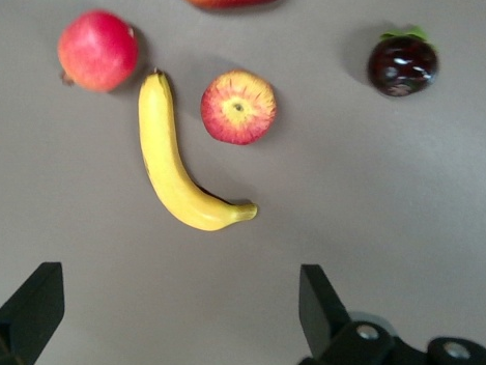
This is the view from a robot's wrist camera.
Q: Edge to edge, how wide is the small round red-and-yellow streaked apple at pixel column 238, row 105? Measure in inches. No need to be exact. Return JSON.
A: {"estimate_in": 3}
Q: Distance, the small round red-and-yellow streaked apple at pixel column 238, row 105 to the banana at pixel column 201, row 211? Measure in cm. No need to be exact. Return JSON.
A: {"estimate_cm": 13}
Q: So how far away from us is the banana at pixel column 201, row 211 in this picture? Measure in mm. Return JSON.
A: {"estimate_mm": 434}
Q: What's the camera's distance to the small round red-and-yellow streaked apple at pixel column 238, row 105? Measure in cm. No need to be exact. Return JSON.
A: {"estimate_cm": 38}
